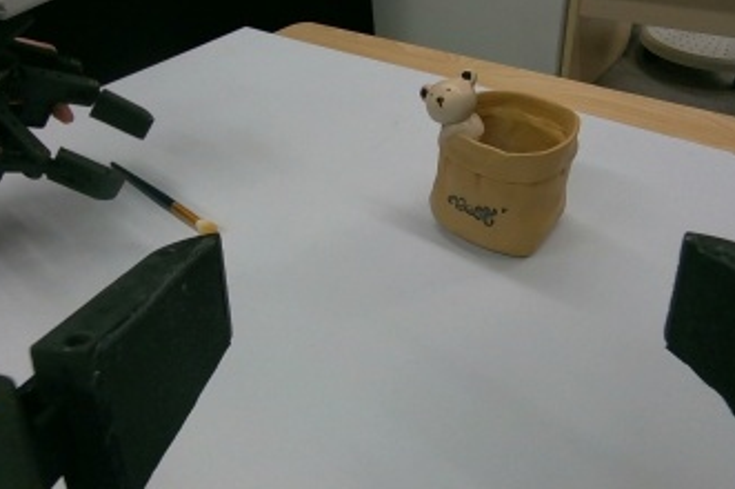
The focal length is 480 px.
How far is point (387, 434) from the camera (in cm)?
21.8
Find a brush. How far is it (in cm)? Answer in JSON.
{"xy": [172, 207], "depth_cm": 36.0}
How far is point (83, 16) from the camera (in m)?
1.075
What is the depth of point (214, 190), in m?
0.378
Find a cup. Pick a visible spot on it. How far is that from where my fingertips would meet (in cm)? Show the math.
Where the fingertips would meet: pixel (441, 250), depth ≈ 11.2 cm
Cup: pixel (505, 178), depth ≈ 25.7 cm
Ahead = object depth − fingertip depth = 25.7 − 11.2 = 14.5 cm
Right of the fingertips ≈ 4.5 cm
Down from the fingertips ≈ -2.9 cm
Straight-line distance = √(ahead² + right² + down²) = √(14.5² + 4.5² + (-2.9)²) = 15.5 cm
